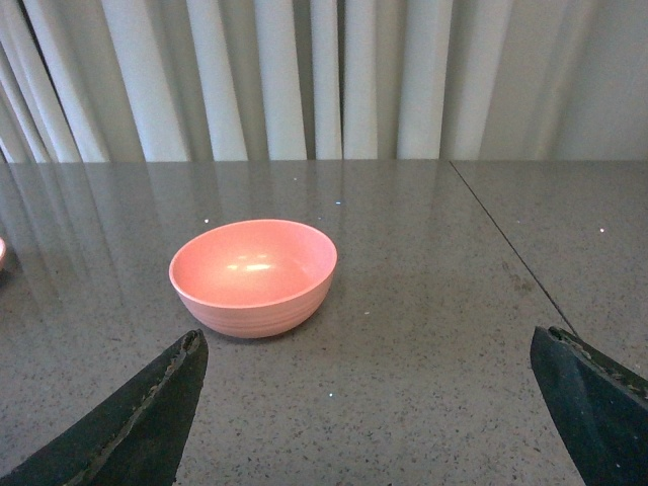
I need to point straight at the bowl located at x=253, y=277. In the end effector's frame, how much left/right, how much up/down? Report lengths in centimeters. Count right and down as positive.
-7.7, 15.1

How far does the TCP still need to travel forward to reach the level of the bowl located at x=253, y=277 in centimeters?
24.7

